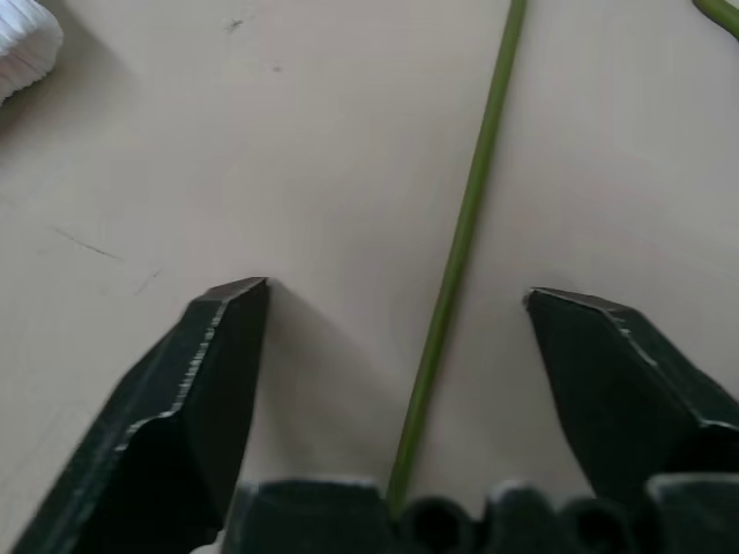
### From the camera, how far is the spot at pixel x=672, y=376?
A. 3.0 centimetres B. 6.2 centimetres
B

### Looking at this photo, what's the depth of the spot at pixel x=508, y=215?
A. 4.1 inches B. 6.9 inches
A

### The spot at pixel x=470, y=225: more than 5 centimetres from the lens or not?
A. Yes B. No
A

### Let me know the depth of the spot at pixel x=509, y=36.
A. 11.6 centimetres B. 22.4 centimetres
A

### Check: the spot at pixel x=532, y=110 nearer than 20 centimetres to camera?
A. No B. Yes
B

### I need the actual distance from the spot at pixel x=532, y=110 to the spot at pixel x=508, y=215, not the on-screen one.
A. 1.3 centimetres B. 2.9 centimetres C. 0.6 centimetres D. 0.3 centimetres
B

